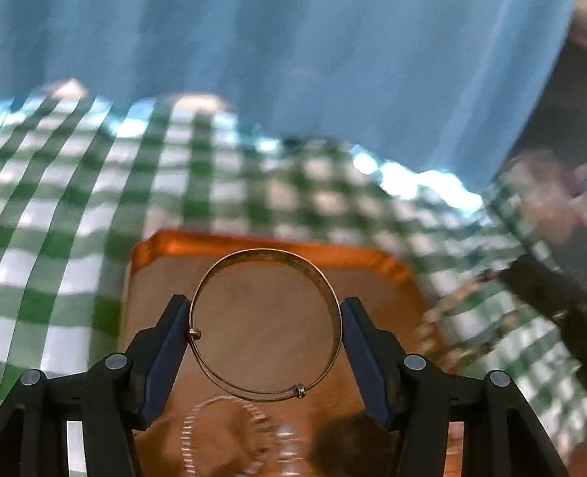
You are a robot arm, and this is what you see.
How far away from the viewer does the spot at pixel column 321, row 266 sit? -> 272 mm.
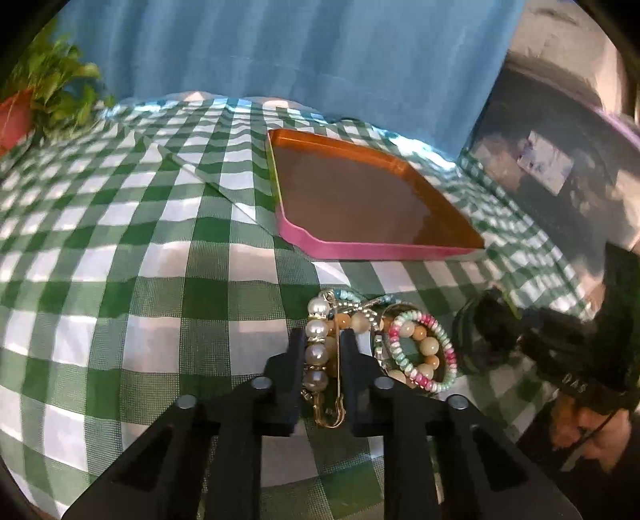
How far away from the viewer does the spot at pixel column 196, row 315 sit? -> 119 mm.
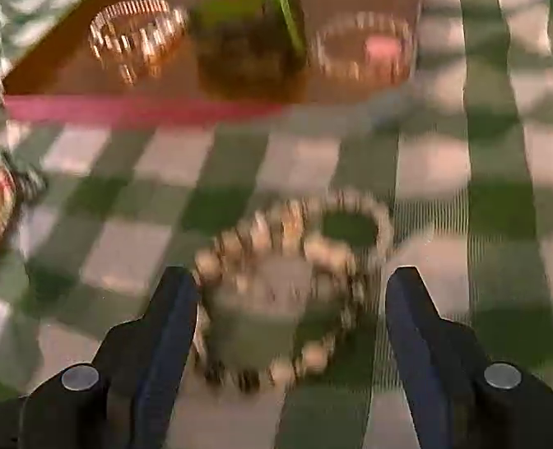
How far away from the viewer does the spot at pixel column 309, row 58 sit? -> 268 mm.
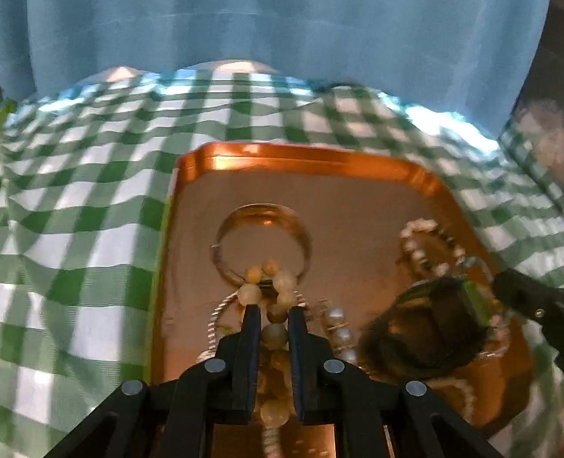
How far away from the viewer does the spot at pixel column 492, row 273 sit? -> 173 mm.
